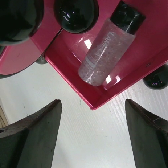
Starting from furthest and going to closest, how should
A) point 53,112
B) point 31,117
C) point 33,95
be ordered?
1. point 33,95
2. point 53,112
3. point 31,117

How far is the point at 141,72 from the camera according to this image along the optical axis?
0.17m

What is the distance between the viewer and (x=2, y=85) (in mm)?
325

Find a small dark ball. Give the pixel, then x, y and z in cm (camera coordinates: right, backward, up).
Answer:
[157, 77], at (7.8, -16.0, 0.7)

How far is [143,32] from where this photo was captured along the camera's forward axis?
0.578ft

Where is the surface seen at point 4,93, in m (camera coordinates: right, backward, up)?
(-0.162, -0.330, -0.019)

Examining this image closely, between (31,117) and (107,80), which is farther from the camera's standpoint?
(107,80)

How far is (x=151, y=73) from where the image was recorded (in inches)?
6.31

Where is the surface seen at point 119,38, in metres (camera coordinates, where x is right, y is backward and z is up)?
(0.031, -0.131, 0.039)

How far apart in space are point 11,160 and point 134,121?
82mm

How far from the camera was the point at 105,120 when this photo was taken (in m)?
0.24

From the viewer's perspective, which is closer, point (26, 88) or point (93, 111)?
point (93, 111)

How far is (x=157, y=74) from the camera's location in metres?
0.16

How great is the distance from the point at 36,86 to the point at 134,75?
0.18 m

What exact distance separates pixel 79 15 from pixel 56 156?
0.990 feet

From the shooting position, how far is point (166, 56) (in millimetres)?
149

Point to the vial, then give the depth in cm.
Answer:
(105,46), 13.8 cm

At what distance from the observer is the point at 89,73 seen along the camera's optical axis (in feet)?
0.50

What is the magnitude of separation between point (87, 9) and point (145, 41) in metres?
0.10
